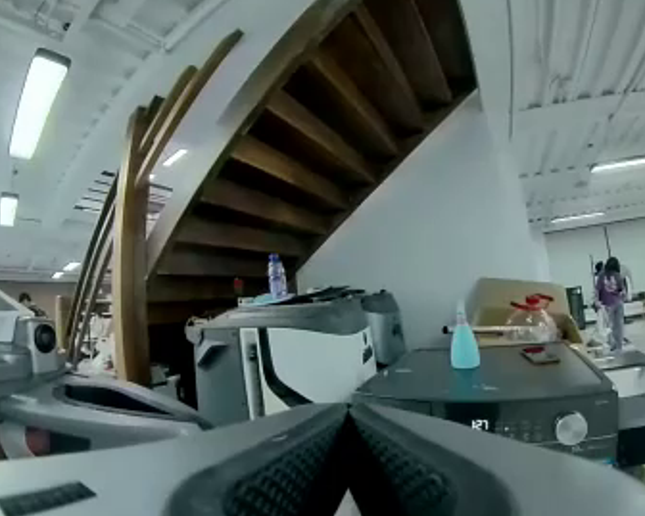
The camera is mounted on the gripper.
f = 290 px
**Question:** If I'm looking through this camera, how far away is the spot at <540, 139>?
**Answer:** 2.75 m

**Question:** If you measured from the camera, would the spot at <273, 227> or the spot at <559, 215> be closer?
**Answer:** the spot at <273, 227>

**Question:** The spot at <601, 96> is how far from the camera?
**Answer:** 1.83 m

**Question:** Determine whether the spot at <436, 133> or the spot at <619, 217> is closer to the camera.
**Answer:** the spot at <436, 133>

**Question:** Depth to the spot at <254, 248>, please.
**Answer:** 2.03 m

